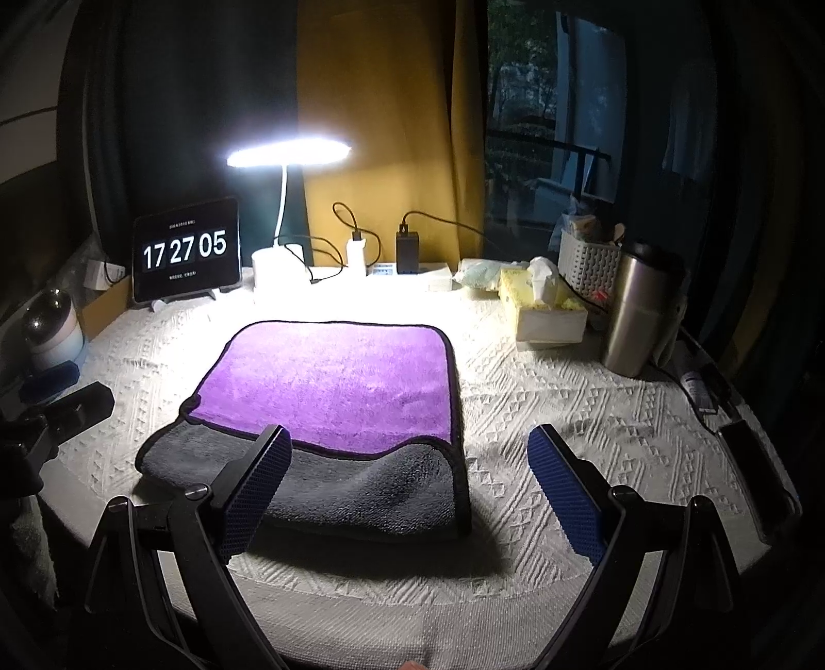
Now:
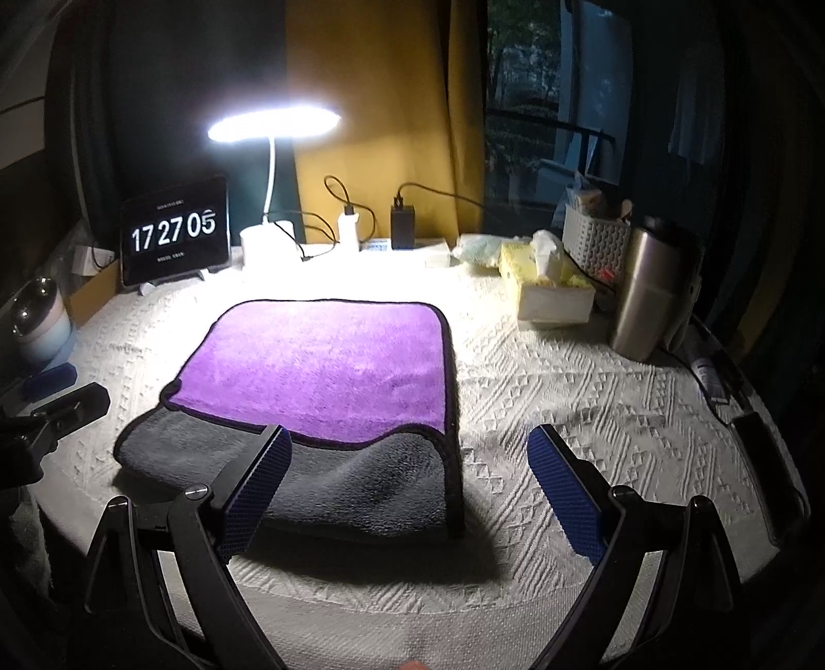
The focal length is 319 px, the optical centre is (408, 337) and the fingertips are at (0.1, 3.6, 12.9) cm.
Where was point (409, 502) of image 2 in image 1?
[422, 504]
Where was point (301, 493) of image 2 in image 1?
[324, 498]
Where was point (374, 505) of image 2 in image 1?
[391, 507]
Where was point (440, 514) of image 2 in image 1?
[450, 513]
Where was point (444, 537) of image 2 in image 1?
[453, 534]
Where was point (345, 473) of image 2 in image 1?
[364, 480]
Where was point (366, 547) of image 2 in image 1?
[384, 545]
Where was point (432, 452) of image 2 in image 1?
[441, 460]
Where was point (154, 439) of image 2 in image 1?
[176, 450]
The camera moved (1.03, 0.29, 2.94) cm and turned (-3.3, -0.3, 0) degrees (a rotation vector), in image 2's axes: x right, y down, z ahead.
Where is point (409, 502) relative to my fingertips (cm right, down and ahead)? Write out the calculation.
Same point in image 1: (422, 504)
Lens distortion: too large to triangulate
Estimated depth ≈ 18.1 cm
Right of the camera ≈ 0.0 cm
Down from the camera ≈ 10.4 cm
From the fingertips = (right, down, depth) − fingertips = (0.0, 10.4, 18.1) − (0.1, 3.6, 12.9) = (-0.1, 6.8, 5.2) cm
Is that point where the fingertips would close? no
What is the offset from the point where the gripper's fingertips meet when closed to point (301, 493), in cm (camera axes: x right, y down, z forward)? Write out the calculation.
Same point in image 1: (324, 498)
Lens distortion: too large to triangulate
Estimated depth ≈ 18.6 cm
Right of the camera ≈ -7.2 cm
Down from the camera ≈ 10.5 cm
From the fingertips = (right, down, depth) − fingertips = (-7.2, 10.5, 18.6) − (0.1, 3.6, 12.9) = (-7.3, 6.9, 5.7) cm
Is that point where the fingertips would close? no
